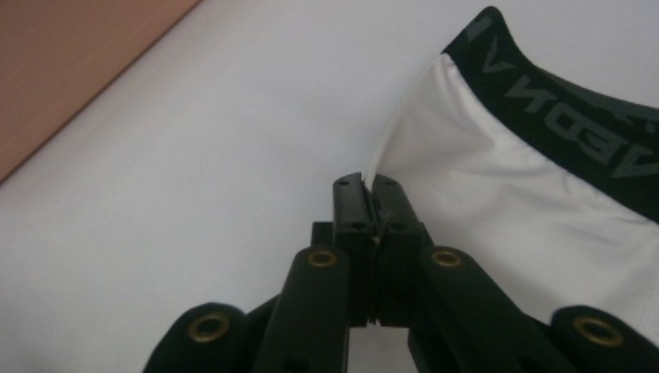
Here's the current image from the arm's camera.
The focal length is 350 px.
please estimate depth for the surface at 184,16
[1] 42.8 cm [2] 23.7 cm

[2]

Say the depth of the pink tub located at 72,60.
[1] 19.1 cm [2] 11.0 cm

[1]

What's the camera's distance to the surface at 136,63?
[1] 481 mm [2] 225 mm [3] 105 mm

[2]

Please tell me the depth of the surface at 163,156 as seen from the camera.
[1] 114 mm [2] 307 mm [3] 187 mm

[3]

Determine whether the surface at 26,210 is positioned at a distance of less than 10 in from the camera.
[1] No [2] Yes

[2]

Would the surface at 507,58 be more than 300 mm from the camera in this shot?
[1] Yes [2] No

[2]

